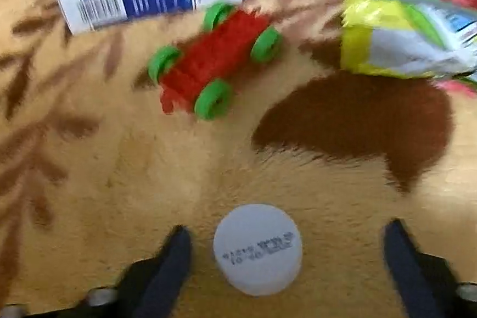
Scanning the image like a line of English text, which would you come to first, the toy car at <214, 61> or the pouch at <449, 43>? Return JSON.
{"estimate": "the toy car"}
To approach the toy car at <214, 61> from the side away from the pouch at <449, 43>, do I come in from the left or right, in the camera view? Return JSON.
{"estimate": "left"}
